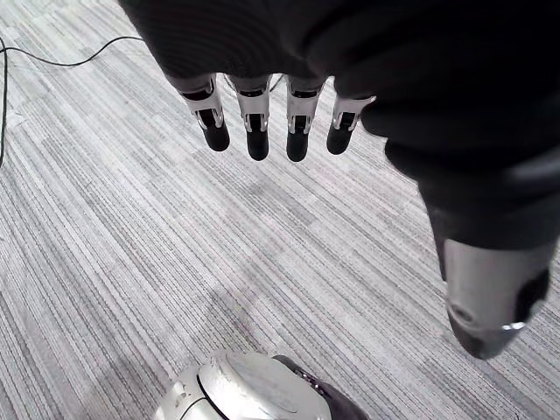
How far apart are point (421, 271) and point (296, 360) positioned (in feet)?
1.018

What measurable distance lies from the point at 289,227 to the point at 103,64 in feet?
2.817

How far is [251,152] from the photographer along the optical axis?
7.59 inches

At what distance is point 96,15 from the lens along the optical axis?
39.61 inches

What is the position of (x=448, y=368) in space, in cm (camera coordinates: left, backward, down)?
(-27.8, -46.4, 26.0)

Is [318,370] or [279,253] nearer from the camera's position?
[318,370]

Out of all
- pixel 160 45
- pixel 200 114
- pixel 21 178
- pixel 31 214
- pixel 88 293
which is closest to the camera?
pixel 160 45

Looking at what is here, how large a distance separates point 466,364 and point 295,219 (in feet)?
1.359

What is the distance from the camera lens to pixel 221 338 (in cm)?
46.8

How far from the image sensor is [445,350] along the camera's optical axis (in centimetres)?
48.0

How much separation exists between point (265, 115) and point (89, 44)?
1144 mm

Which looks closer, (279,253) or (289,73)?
(289,73)

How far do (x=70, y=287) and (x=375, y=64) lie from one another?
0.633 metres

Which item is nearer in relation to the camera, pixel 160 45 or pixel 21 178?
pixel 160 45

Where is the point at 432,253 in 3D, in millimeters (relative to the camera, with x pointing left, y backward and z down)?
(-312, -579, 75)

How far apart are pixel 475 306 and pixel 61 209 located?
0.757 m

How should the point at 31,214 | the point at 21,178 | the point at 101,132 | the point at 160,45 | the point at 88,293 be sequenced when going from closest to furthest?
the point at 160,45 → the point at 88,293 → the point at 31,214 → the point at 21,178 → the point at 101,132

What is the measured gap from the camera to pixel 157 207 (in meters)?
0.598

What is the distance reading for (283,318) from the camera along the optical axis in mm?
491

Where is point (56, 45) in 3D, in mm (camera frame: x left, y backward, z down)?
(796, -900, -593)

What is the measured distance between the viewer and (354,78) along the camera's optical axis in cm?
6.5

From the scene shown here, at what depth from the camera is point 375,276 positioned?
1.784 feet

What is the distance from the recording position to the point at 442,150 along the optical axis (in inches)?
2.53
